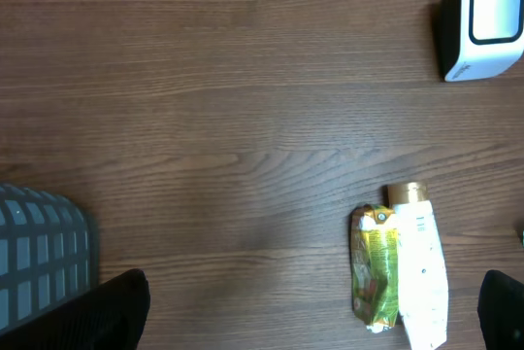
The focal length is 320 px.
**In the direction the gripper is pointing, how far off is the grey basket seen at (48, 247)?**
6.0 in

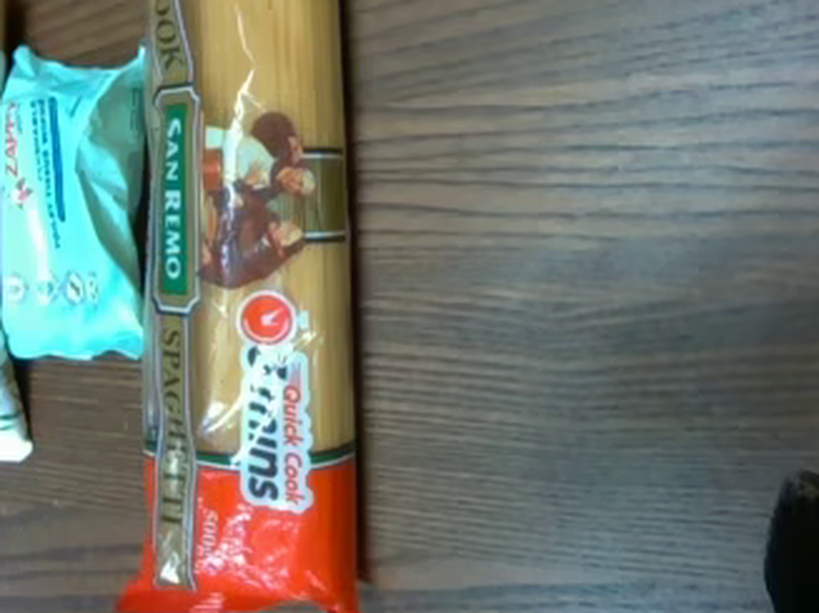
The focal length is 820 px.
**In the direction the gripper is pointing, how far off is the pasta packet seen at (246, 278)?**
6.7 in

